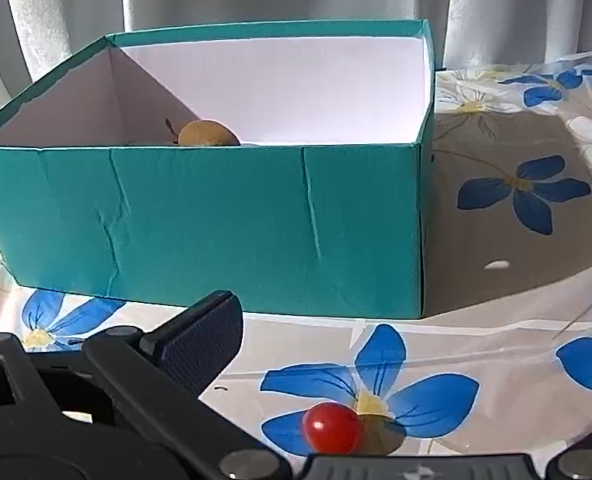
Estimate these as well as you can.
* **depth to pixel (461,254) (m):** 0.351
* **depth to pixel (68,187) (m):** 0.305
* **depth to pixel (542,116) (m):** 0.480
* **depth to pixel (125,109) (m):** 0.509
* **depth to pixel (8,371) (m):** 0.081
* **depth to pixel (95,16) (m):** 0.543
